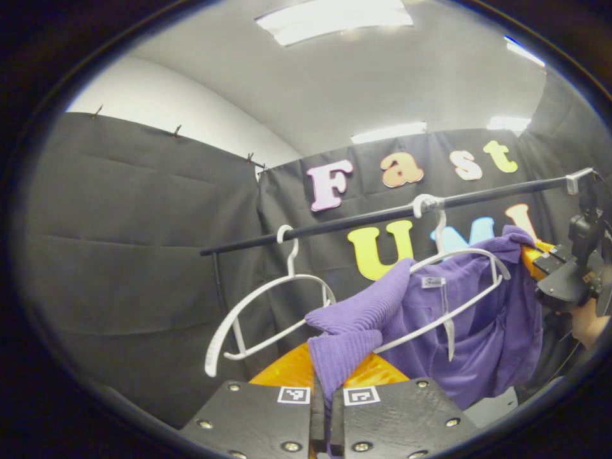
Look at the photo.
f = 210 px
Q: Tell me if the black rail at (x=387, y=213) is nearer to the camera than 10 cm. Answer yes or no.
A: No
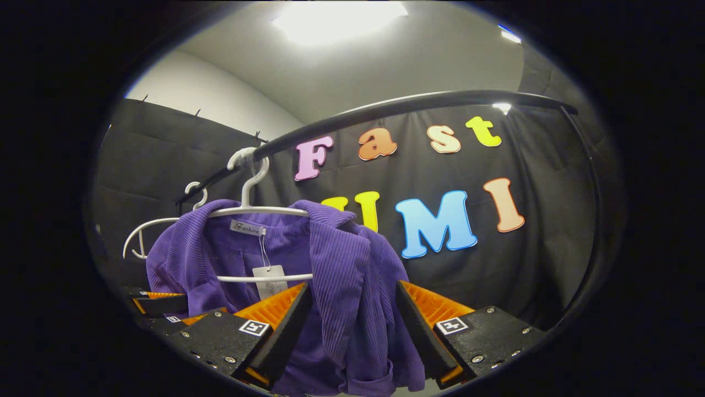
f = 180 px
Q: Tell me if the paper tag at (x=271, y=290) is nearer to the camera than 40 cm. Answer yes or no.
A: Yes
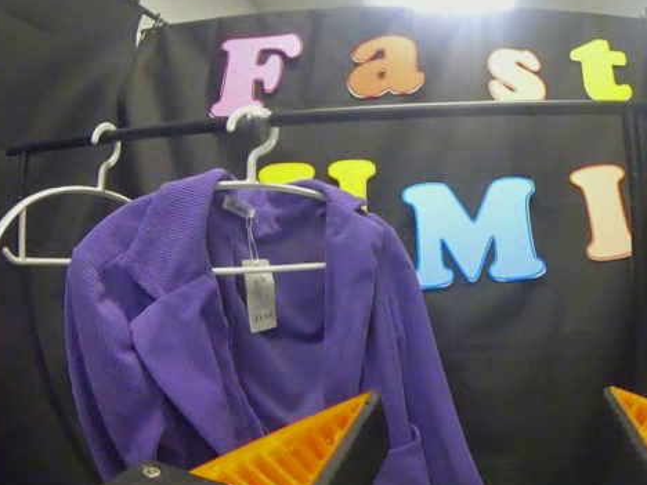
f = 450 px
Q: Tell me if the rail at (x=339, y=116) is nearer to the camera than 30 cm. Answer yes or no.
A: No
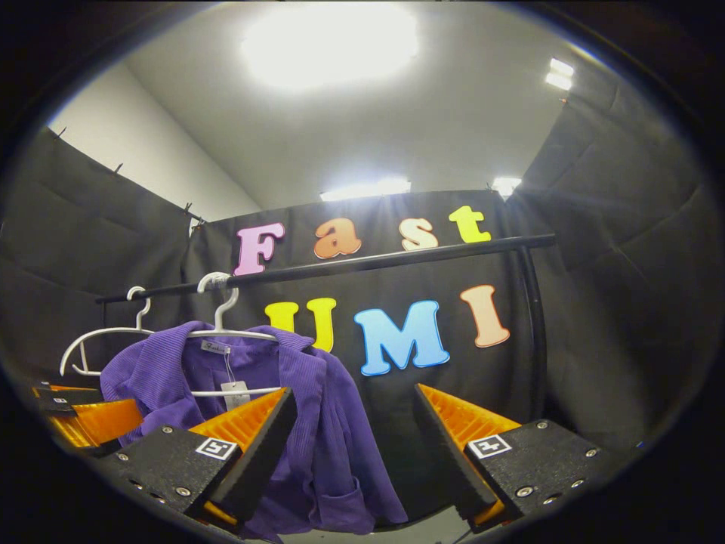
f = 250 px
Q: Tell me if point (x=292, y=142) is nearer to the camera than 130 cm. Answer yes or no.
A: No
